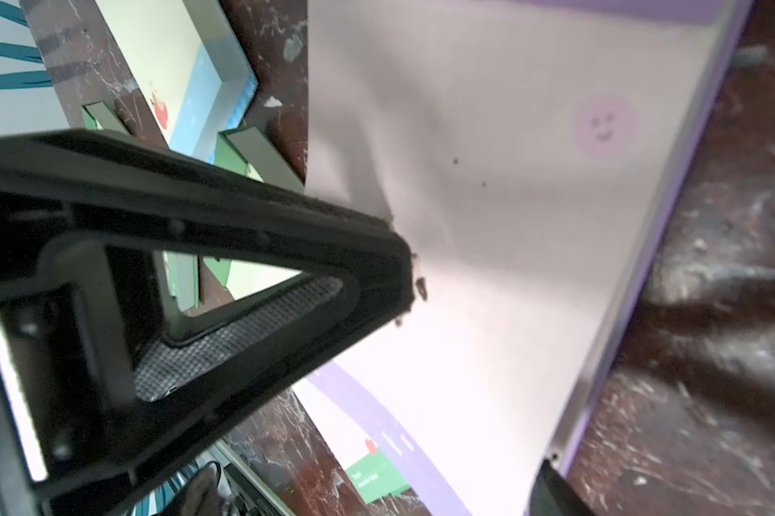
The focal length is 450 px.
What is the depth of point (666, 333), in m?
0.096
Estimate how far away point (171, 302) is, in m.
0.124
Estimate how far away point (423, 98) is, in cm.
10.0
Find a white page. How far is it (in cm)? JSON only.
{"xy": [463, 95], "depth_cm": 9.3}
